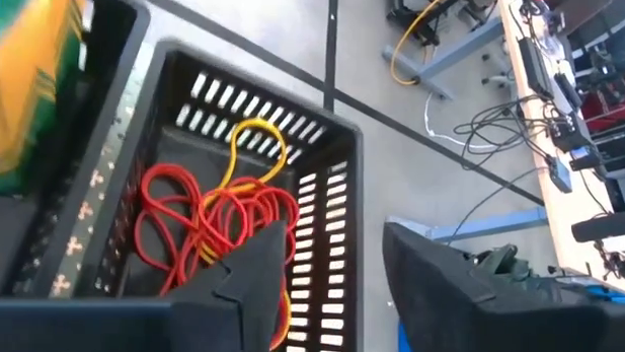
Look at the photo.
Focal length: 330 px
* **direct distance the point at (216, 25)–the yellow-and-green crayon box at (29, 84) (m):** 1.57
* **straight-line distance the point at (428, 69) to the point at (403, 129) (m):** 0.54
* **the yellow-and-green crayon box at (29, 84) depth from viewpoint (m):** 0.08
